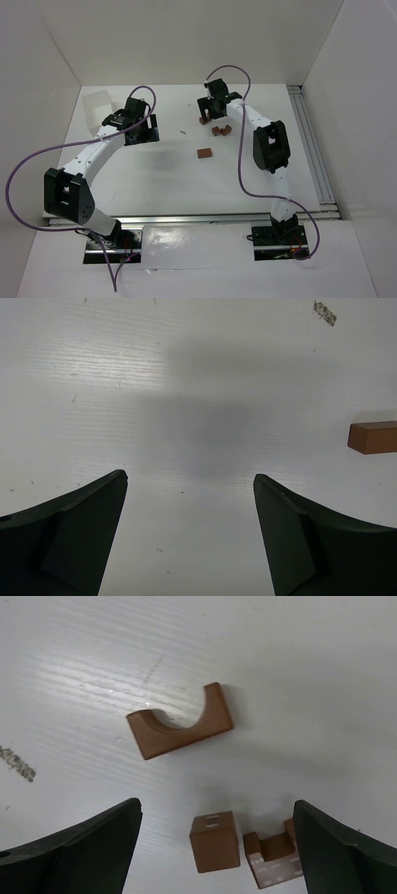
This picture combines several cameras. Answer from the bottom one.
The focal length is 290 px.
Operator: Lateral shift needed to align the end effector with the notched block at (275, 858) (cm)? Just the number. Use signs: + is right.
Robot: 3.8
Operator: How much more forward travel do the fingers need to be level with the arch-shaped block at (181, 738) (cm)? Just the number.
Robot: 4.4
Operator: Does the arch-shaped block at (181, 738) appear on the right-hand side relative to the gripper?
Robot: No
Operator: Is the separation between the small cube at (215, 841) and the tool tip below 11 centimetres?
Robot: Yes
